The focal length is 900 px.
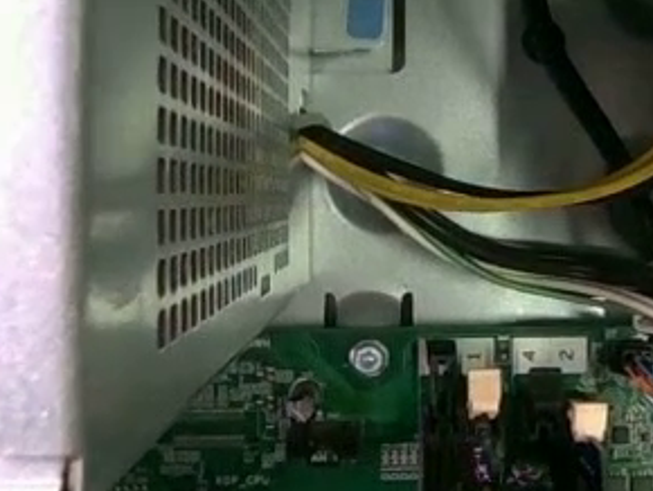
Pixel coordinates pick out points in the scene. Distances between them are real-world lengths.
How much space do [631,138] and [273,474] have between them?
110 mm

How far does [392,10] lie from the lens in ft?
0.668

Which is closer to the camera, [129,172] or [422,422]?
[129,172]

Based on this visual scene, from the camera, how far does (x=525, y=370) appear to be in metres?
0.193

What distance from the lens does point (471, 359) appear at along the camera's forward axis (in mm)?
195

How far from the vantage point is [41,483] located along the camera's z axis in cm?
5.6

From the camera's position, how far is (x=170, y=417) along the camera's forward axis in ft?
0.261

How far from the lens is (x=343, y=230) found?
207mm

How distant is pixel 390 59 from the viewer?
0.204 meters

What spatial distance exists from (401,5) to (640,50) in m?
0.057

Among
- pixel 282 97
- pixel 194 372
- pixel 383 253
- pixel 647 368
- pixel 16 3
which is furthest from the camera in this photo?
pixel 383 253

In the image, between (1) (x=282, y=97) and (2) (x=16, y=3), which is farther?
(1) (x=282, y=97)

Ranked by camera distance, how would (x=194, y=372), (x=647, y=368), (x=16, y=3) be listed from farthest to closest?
1. (x=647, y=368)
2. (x=194, y=372)
3. (x=16, y=3)

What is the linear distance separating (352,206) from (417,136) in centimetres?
2.2

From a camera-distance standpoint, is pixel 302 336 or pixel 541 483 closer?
pixel 541 483

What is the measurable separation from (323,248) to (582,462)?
7.3cm

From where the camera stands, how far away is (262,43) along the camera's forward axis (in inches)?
5.19

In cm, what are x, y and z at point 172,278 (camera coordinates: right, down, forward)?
(-1.3, 0.3, 8.1)

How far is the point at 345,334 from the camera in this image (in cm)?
19.8

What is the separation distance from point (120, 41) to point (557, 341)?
15.1 cm

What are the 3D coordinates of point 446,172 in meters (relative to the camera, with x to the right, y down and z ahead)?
(0.028, -0.017, 0.205)

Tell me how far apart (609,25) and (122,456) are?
6.67 inches

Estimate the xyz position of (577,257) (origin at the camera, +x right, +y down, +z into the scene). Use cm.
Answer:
(5.5, 0.3, 19.2)
